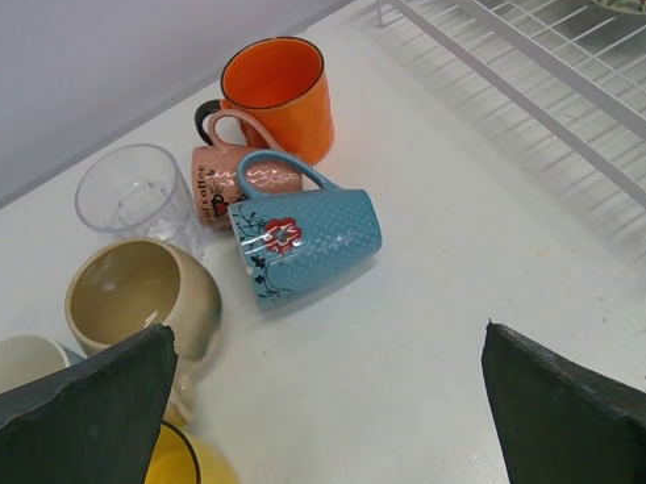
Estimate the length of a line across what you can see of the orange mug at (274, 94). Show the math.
Actual size ≈ 9.4 cm
Edges: (221, 84), (329, 106)
Apparent size = √((329 − 221)² + (106 − 84)²) = 110 px
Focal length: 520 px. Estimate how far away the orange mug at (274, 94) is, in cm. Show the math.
Distance = focal length × actual size / apparent size = 520 × 9.4 / 110 = 44.4 cm
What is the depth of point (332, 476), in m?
0.35
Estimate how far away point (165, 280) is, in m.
0.38
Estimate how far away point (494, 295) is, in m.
0.40
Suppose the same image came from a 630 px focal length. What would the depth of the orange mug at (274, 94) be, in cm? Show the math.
Distance = focal length × actual size / apparent size = 630 × 9.4 / 110 = 53.8 cm
